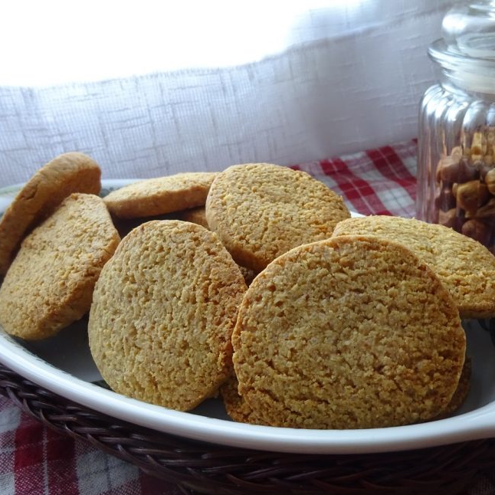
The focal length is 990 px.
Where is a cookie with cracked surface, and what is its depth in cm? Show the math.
Position in the image: (347, 338)
Endpoints: (233, 344), (463, 330)
Span in pixels = sqrt((463 - 233)**2 + (344 - 330)**2) = 230 px
Physical span ~ 7.1 cm
Depth = focal length * physical span / span in pixels = 990 * 7.1 / 230 = 30.6 cm
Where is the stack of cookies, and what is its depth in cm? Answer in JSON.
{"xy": [247, 294], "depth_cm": 30.8}
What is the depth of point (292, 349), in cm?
30.3
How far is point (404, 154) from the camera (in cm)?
61.9
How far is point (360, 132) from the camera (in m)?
0.608
